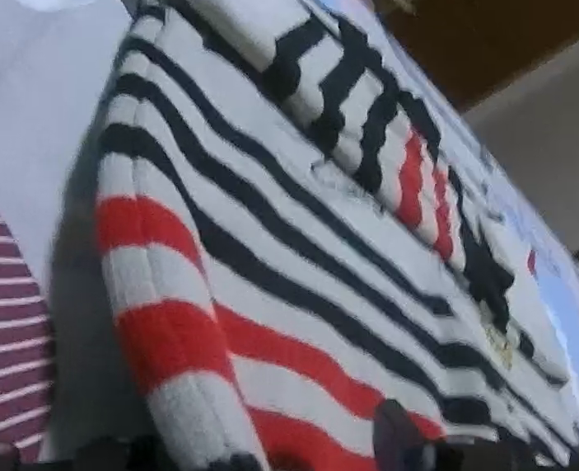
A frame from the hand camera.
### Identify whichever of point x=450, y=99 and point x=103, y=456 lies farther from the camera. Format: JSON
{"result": "point x=450, y=99"}

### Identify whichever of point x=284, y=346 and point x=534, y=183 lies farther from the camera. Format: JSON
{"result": "point x=534, y=183"}

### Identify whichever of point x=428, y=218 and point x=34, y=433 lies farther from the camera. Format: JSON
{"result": "point x=428, y=218"}

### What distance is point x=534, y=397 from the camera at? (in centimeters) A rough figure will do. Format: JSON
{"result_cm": 41}

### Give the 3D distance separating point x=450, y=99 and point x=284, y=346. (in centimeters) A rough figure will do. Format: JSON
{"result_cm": 364}

